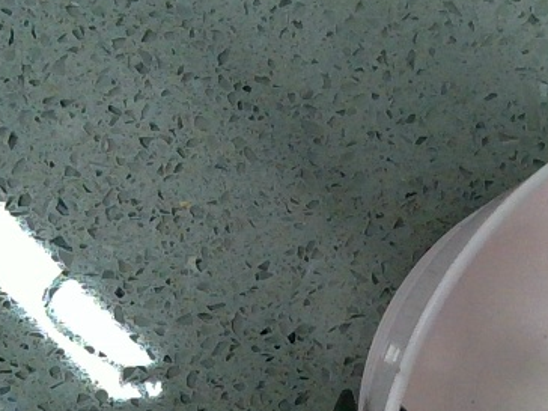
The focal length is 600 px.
Measured from the camera, the surface at (259, 119) is 129 mm away.
Measured point to point, the surface at (259, 119) and the surface at (83, 8) are 42 mm apart.
The vector from the surface at (152, 12) to the surface at (459, 79) has a length of 67 mm.
The direct distance between the surface at (533, 63) and the surface at (267, 57) works out to 59 mm.
The distance from the camera to the surface at (83, 8) comes out to 128 mm.
The camera is separated from the surface at (152, 12) by 129 mm.
